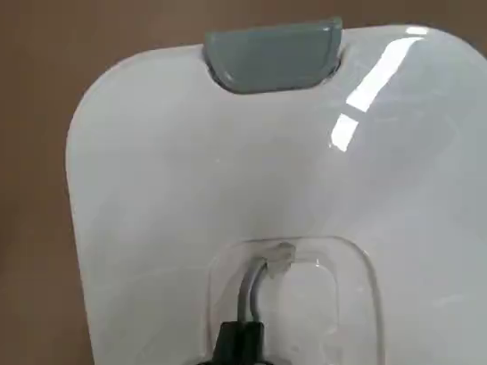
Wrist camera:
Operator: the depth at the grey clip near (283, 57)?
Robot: 15.3 cm
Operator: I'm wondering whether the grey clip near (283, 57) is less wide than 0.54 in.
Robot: Nope
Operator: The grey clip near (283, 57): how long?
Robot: 5.7 cm
